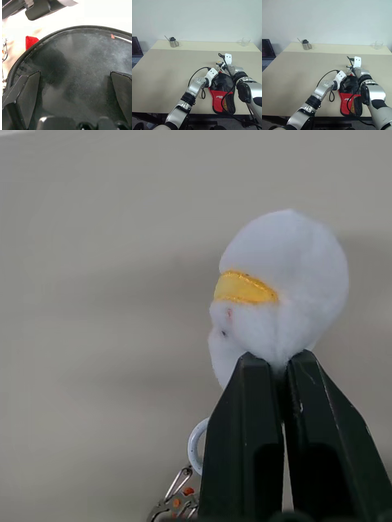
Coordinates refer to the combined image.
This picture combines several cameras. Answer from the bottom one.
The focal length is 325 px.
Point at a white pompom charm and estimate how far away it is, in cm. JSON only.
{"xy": [281, 284], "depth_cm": 8.7}
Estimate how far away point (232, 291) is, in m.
0.092
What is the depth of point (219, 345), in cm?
10.0
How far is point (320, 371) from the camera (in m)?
0.077
